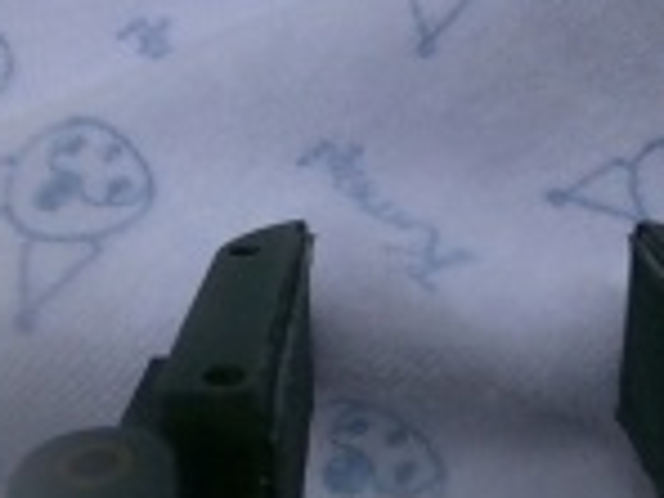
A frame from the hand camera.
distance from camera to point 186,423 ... 3 inches.
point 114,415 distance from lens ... 5 inches.
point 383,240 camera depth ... 5 inches.
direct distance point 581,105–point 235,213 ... 2 inches.
